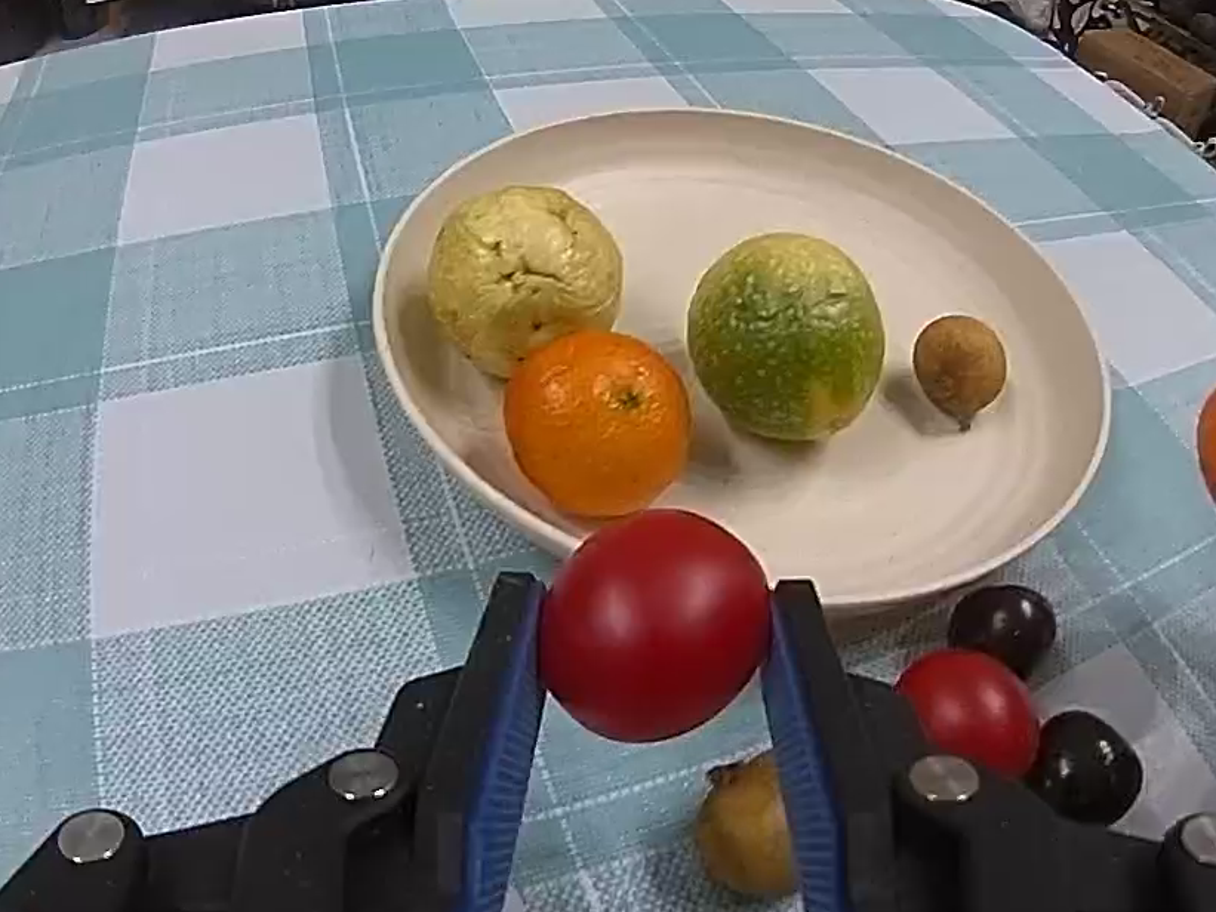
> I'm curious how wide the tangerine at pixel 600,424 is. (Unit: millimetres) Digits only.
45
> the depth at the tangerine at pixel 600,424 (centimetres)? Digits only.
20.4
